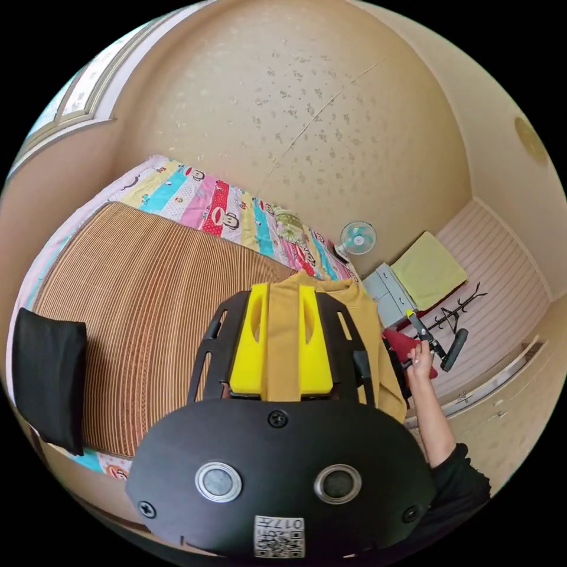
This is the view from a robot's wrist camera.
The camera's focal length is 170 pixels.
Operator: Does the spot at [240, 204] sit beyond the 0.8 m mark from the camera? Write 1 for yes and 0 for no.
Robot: 1
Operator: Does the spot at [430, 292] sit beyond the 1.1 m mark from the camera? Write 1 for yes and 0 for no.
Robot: 1
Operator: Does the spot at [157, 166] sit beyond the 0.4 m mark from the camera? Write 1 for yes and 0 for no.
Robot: 1
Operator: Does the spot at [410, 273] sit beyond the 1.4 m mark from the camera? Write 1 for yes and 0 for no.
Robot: 1
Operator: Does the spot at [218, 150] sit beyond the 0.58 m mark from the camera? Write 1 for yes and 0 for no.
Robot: 1
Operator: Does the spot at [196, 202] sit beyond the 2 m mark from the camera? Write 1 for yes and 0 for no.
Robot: 0
